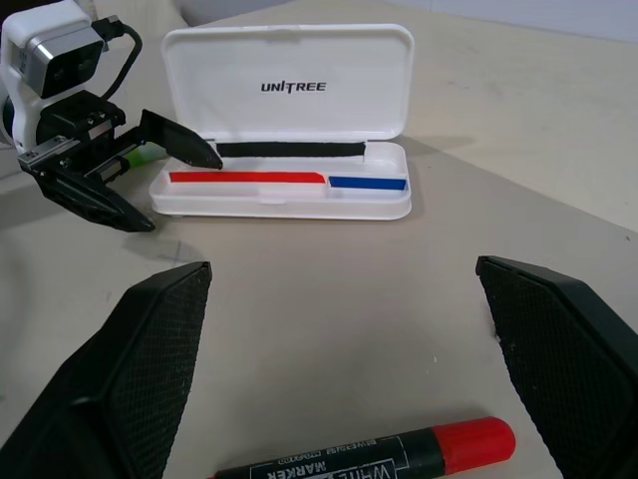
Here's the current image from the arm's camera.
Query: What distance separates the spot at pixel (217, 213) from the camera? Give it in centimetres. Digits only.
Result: 29.1
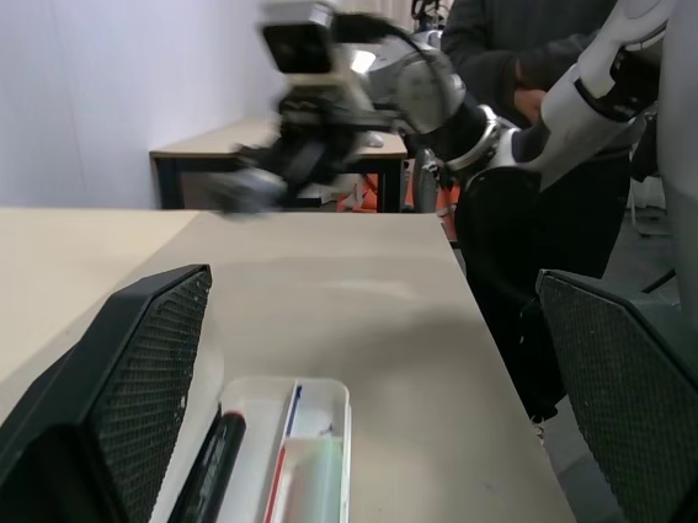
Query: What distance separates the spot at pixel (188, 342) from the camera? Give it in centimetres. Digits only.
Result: 9.1
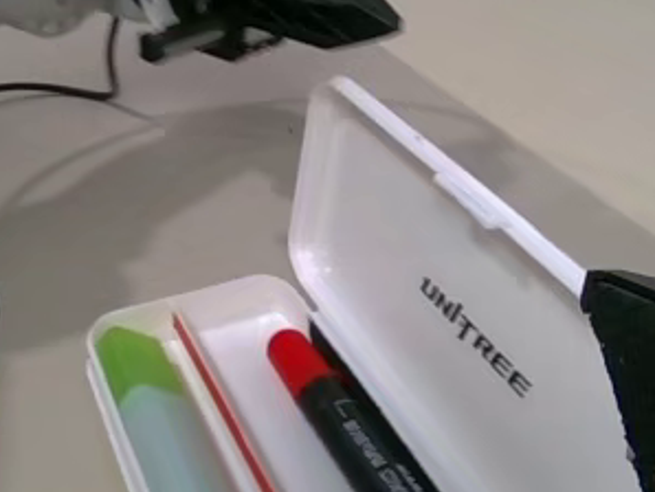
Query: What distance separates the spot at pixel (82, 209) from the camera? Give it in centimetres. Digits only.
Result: 42.9
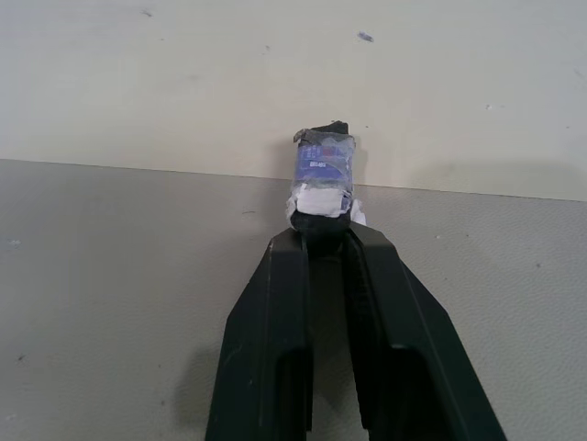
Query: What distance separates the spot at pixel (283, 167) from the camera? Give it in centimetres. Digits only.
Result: 12.8
